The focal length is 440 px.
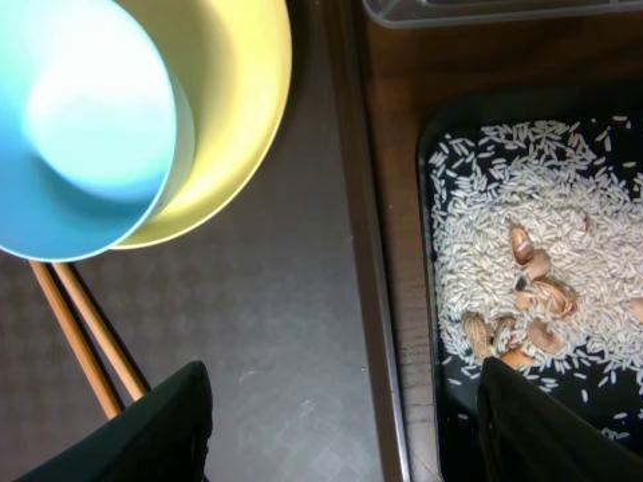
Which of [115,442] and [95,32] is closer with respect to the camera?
[115,442]

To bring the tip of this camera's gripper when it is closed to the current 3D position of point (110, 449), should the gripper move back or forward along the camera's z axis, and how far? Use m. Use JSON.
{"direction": "back", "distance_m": 0.034}

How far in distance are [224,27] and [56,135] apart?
109mm

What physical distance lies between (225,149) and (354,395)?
148mm

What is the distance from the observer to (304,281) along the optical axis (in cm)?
23.3

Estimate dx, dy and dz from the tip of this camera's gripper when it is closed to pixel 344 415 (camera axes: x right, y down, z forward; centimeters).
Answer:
(1.0, 6.1, 14.2)

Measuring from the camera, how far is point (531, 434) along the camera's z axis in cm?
6.8

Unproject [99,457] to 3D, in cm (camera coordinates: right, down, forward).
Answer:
(-3.0, 2.9, 5.9)

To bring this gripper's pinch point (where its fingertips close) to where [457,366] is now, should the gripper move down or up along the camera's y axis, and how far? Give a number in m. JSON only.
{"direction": "down", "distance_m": 0.032}

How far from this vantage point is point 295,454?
0.797ft

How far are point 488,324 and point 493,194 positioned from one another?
0.07 meters

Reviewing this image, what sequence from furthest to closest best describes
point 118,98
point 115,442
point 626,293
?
point 118,98, point 626,293, point 115,442

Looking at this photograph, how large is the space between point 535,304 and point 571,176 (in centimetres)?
6.6

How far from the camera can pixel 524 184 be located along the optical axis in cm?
21.2

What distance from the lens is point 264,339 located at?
239mm

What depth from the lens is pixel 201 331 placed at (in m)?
0.24

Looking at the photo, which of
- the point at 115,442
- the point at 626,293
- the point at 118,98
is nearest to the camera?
the point at 115,442

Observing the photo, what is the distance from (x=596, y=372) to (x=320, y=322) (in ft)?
0.47

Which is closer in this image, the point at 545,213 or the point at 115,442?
the point at 115,442

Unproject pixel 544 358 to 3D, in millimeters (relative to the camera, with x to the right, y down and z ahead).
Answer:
(114, 60, 218)

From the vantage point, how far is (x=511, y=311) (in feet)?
0.71

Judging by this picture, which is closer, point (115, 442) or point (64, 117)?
point (115, 442)

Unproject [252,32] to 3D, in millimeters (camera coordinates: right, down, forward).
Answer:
(-34, -103, 216)

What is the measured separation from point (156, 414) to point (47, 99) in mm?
230

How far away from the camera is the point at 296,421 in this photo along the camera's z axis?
0.790ft

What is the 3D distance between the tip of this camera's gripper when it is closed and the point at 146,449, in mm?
41

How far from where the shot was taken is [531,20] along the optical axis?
205 millimetres
